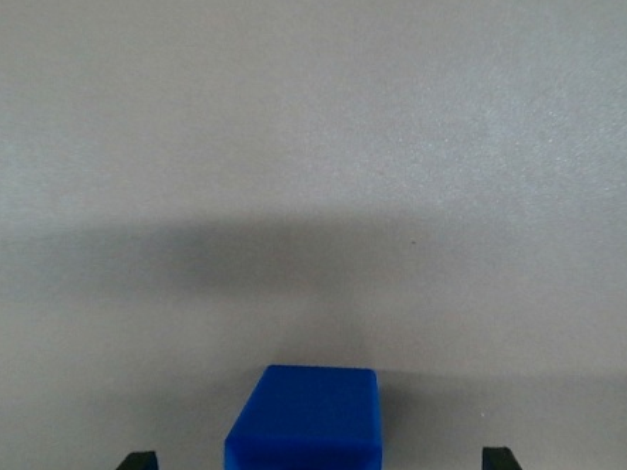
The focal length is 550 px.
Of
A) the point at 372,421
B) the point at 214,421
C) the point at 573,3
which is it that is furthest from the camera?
the point at 214,421

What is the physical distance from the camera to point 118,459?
232 millimetres

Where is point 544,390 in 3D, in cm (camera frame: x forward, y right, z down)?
(20.9, 9.2, 6.2)

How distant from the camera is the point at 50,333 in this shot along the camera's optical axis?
0.758 ft

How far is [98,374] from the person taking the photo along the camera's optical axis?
0.230 m

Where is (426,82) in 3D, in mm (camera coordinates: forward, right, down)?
(206, 43, -57)

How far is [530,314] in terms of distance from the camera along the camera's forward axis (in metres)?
0.208

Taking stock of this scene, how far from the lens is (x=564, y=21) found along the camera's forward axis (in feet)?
0.650

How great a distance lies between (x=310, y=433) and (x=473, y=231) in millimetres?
99

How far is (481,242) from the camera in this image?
20.8 centimetres

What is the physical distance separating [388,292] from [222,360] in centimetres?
7.3

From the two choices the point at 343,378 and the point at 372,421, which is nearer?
the point at 372,421

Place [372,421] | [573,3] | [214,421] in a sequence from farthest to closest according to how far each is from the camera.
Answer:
[214,421] → [573,3] → [372,421]

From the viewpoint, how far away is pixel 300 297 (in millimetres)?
218

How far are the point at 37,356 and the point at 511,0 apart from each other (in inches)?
9.24

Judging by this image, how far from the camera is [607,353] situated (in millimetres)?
205

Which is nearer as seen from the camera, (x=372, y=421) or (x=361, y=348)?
(x=372, y=421)

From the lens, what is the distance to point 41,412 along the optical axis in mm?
234

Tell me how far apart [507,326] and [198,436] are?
0.134m

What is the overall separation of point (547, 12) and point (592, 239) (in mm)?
88

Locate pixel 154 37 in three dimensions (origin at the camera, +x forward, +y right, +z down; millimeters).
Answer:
(217, -60, -75)

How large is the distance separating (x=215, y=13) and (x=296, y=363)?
139mm
